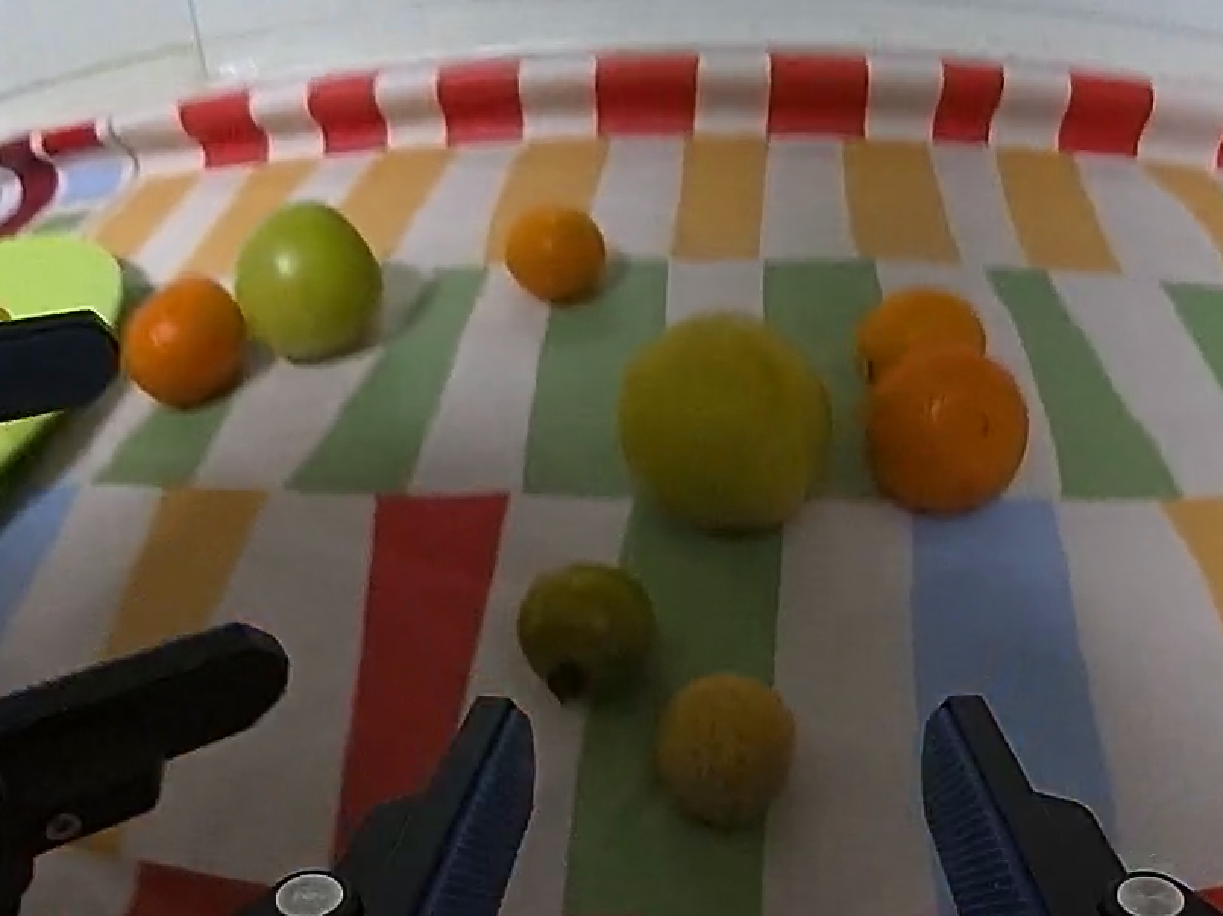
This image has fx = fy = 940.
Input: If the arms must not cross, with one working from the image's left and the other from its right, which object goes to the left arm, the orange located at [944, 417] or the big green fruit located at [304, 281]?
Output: The big green fruit.
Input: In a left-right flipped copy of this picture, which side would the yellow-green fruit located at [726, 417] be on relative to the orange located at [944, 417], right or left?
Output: Right.
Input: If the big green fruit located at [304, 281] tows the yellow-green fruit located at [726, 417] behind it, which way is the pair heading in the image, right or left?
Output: Left.
